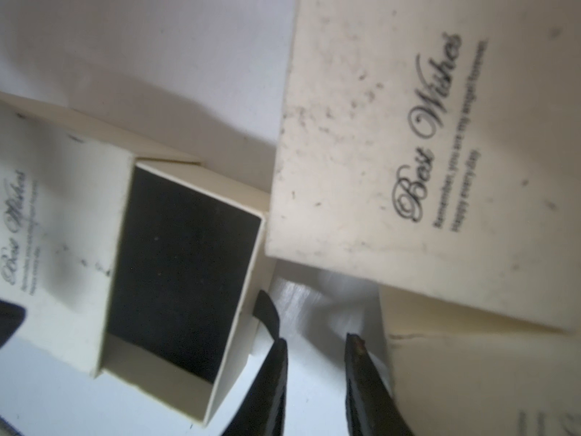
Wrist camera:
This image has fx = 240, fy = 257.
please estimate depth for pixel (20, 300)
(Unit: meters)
It's roughly 0.099 m from the lens.

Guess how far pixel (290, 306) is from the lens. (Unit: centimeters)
Around 10.9 cm.

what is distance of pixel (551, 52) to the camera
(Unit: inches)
Close to 1.9 in.

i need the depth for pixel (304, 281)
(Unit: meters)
Approximately 0.107 m.

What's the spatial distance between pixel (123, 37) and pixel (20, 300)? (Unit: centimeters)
Best guess: 10.3 cm.

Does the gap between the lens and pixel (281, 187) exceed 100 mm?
no

